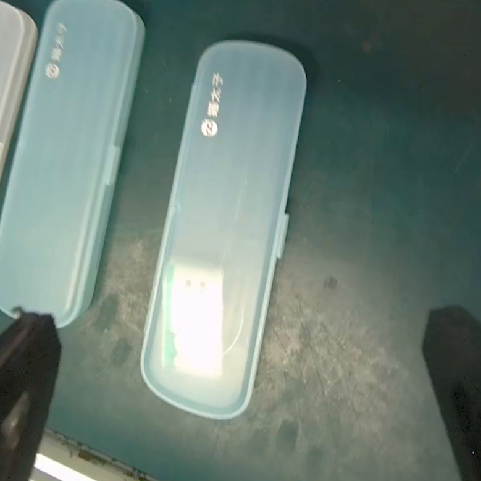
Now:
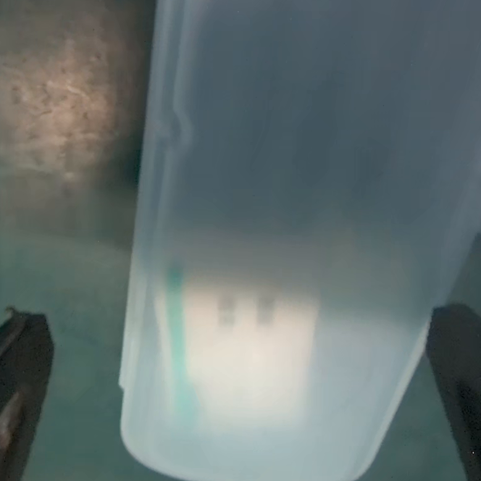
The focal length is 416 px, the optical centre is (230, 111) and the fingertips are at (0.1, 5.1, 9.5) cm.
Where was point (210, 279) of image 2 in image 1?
[182, 268]
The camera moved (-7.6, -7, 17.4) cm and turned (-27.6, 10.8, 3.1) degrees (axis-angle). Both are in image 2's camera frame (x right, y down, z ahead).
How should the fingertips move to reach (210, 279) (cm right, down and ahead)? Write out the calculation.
Same point in image 1: (182, 268)
Lens distortion: small, but non-square pixels can throw off triangulation
Estimated depth ≈ 11.2 cm
Right of the camera ≈ -0.6 cm
Down from the camera ≈ 4.2 cm
Offset = (right, down, depth) − fingertips = (-0.6, 4.2, 11.2) − (0.1, 5.1, 9.5) = (-0.7, -0.9, 1.7) cm
Is that point where the fingertips would close? no
